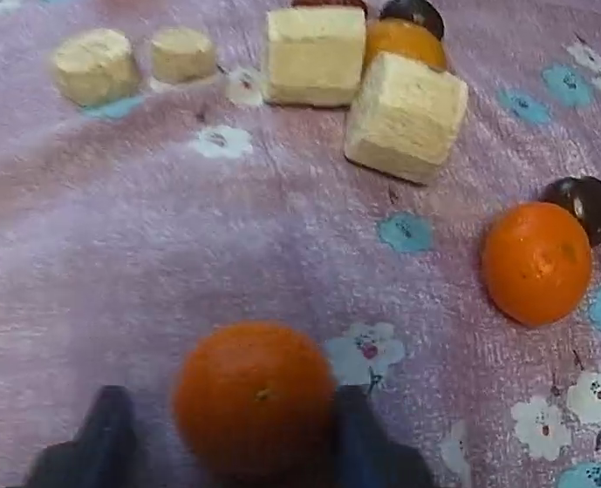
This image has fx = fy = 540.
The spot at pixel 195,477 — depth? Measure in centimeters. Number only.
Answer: 11.6
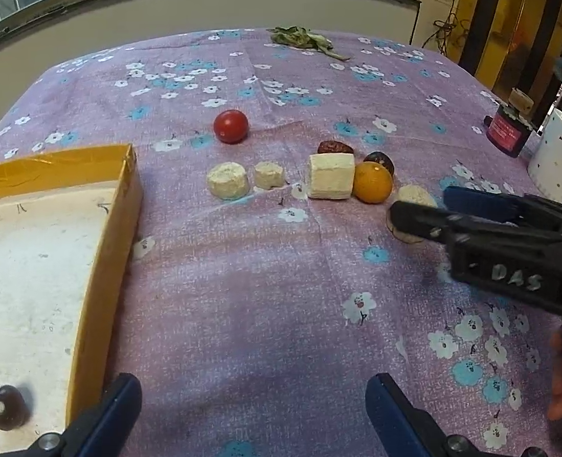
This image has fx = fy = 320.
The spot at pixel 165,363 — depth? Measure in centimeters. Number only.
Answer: 14.7
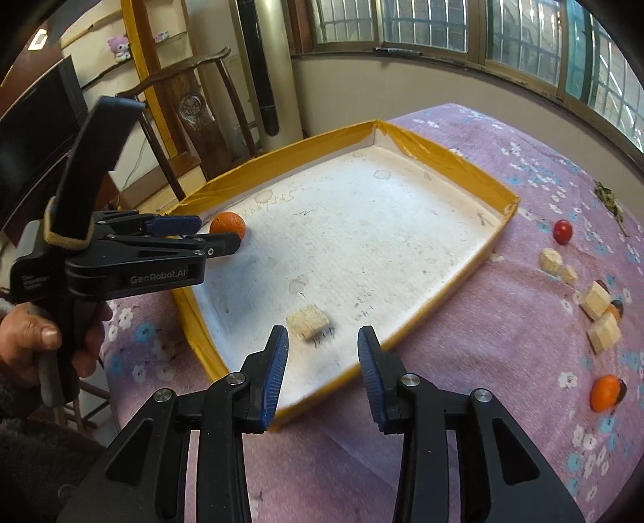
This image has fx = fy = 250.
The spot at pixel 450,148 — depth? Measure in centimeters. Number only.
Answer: 34.2
